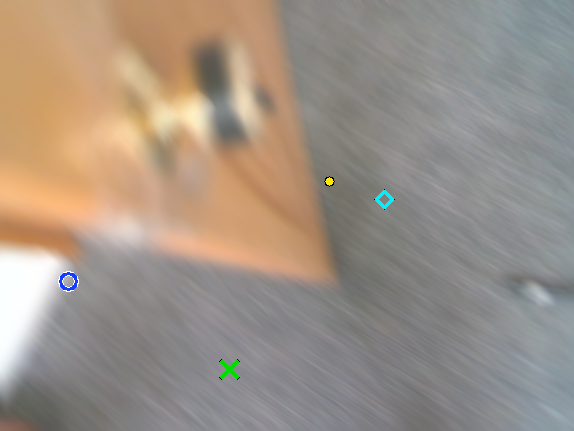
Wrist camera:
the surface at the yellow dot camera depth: 1.22 m
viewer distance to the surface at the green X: 1.20 m
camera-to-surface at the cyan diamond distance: 1.20 m
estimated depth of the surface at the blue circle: 1.28 m
